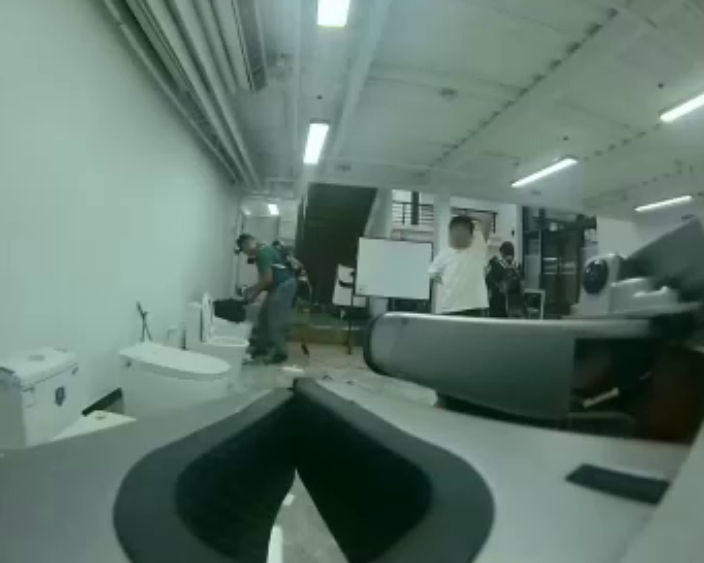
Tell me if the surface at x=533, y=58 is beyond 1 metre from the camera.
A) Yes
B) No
A
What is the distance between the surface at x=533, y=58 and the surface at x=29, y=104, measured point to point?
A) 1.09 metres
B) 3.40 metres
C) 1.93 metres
B
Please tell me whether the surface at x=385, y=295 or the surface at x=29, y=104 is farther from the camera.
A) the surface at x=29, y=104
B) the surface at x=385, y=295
B
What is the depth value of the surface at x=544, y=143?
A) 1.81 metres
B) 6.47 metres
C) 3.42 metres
C
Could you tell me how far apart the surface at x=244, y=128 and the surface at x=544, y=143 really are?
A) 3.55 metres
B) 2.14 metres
A
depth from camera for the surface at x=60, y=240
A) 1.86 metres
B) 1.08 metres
B
